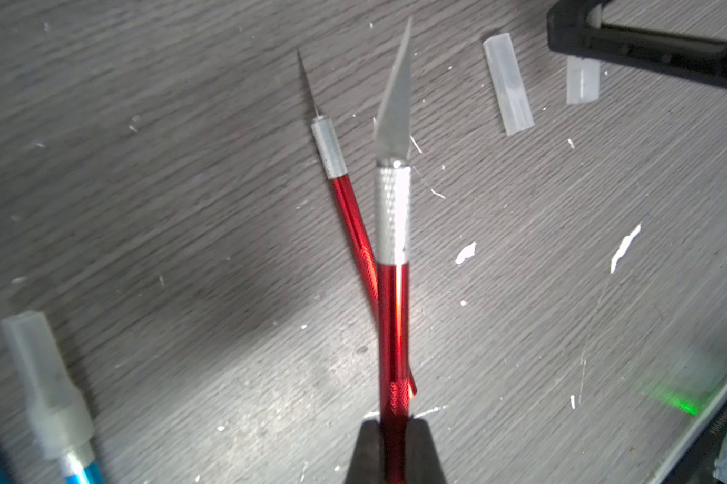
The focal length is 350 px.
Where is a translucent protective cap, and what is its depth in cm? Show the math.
Location: (57, 407)
Edges: (17, 314), (72, 448)
Span in the image = √((72 − 17)² + (448 − 314)²) = 145 px
Physical span ≈ 4.0 cm
Distance = focal length × physical span / span in the image = 350 × 4.0 / 145 = 9.7 cm
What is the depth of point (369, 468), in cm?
7.5
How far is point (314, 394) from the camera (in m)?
0.14
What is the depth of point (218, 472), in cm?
13.2
